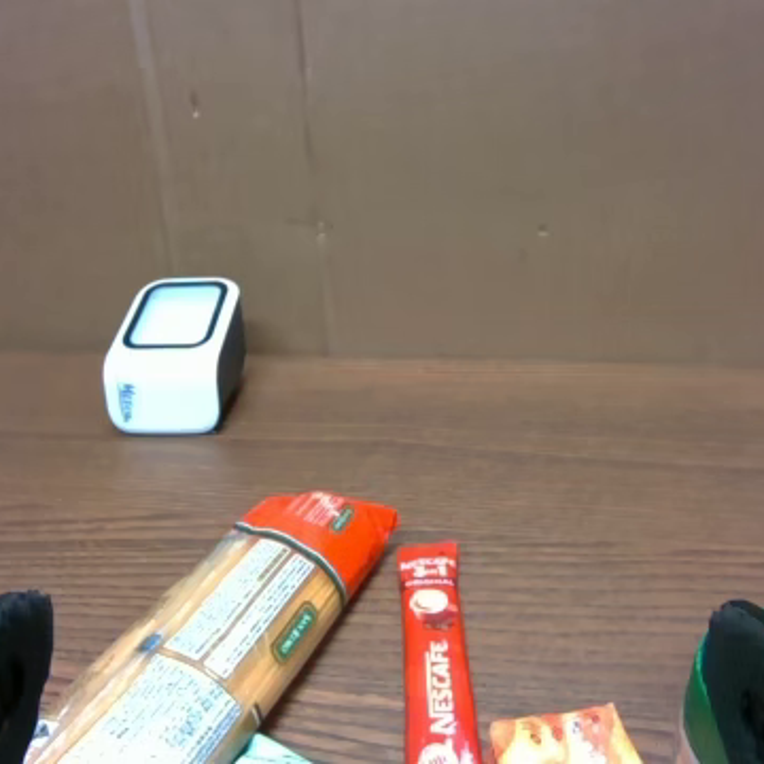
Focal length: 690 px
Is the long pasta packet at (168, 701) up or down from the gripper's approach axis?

Down

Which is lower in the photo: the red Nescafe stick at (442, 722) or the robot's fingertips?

The red Nescafe stick at (442, 722)

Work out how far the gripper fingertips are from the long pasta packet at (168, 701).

20.6 cm

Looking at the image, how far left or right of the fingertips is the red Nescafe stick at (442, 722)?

Right: 2.5 cm

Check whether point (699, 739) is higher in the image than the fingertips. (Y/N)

N

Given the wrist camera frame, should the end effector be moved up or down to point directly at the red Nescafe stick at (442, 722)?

Down

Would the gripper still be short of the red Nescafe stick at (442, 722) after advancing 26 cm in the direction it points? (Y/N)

N

